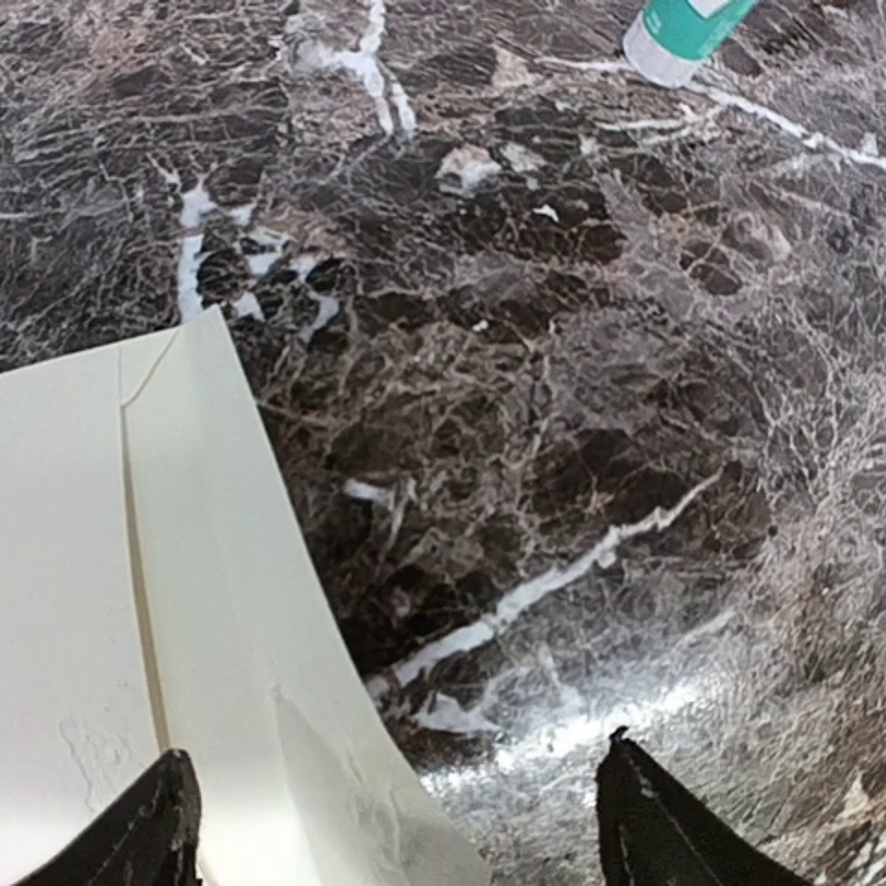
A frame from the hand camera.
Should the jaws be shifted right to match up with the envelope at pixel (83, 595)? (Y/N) N
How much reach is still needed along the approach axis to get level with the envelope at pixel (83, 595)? approx. 4 centimeters
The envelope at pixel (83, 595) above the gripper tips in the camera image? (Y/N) Y
